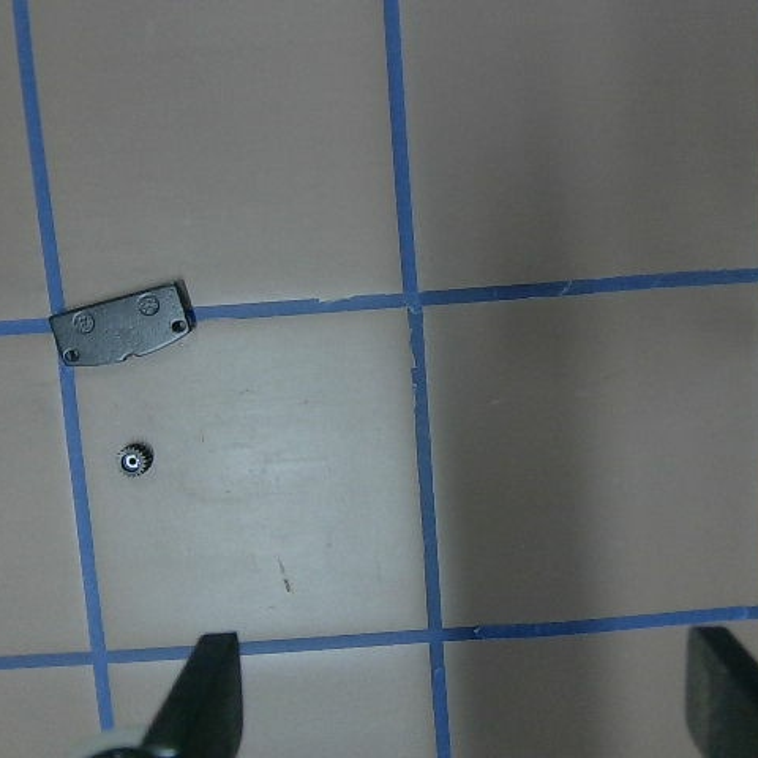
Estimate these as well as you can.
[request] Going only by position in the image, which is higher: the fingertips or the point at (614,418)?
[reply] In the image, the point at (614,418) appears higher than the fingertips.
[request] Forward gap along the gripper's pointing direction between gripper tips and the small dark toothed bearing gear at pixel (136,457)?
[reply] Estimated 34 centimetres.
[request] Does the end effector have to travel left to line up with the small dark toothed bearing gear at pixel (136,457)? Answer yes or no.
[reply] Yes.
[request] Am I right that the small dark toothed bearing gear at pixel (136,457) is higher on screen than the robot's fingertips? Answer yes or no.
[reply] Yes.
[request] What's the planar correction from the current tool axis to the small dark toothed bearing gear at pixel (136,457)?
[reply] The gripper should go 20 centimetres to the left and 3 centimetres down.
